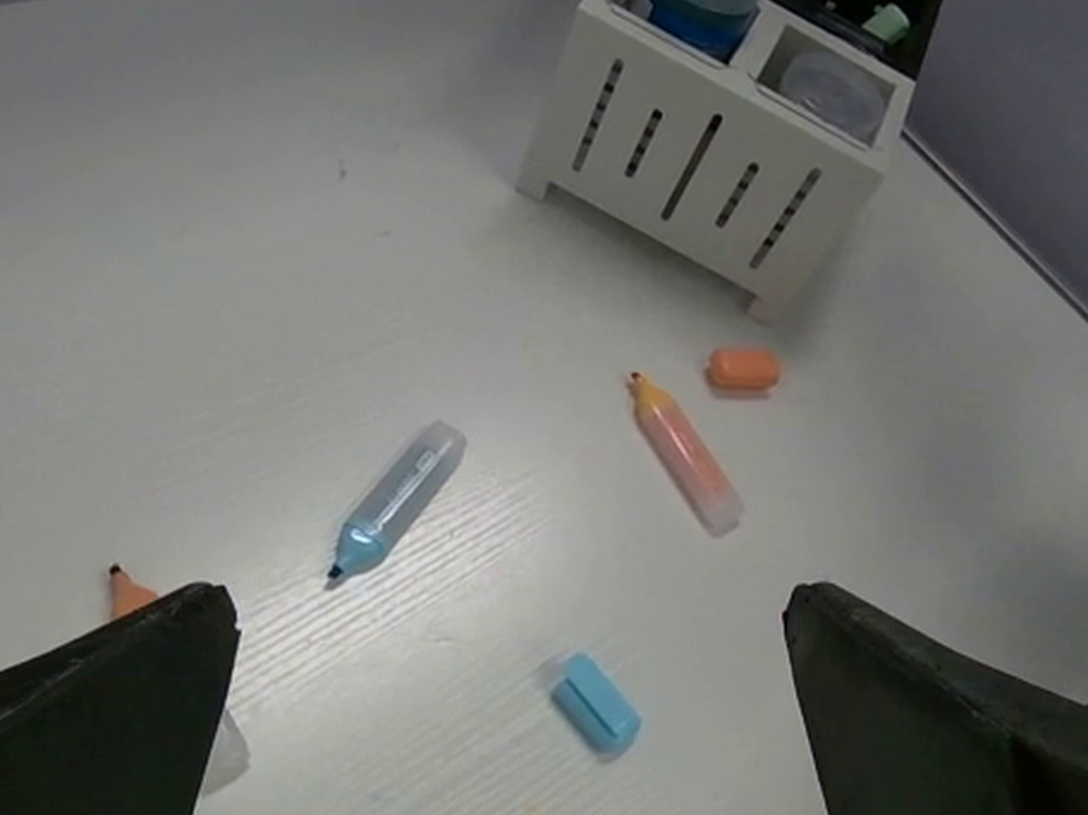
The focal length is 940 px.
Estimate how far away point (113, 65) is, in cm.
54.5
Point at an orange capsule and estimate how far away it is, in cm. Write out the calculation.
Location: (742, 369)
Edge pixels: (706, 370), (780, 370)
Apparent span = 780 - 706 = 74 px
True span: about 4.5 cm
Distance from the camera = focal length * true span / apparent span = 940 * 4.5 / 74 = 57.2 cm
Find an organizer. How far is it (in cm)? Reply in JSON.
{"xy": [692, 161], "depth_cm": 53.2}
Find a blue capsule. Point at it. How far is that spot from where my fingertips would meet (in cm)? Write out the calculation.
Where the fingertips would meet: at (507, 600), depth: about 14.9 cm
Blue capsule: at (596, 701), depth: about 42.3 cm
Forward = object depth - fingertip depth = 42.3 - 14.9 = 27.4 cm
Right of the fingertips: about 2.9 cm
Down from the fingertips: about 7.5 cm
Distance = sqrt(forward^2 + right^2 + down^2) = sqrt(27.4^2 + 2.9^2 + 7.5^2) = 28.6 cm
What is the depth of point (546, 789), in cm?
41.1
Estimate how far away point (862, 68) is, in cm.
53.8
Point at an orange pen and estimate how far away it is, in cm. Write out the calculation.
Location: (685, 450)
Edge pixels: (632, 376), (733, 528)
Apparent span = sqrt((733 - 632)^2 + (528 - 376)^2) = 182 px
True span: about 10.3 cm
Distance from the camera = focal length * true span / apparent span = 940 * 10.3 / 182 = 53.2 cm
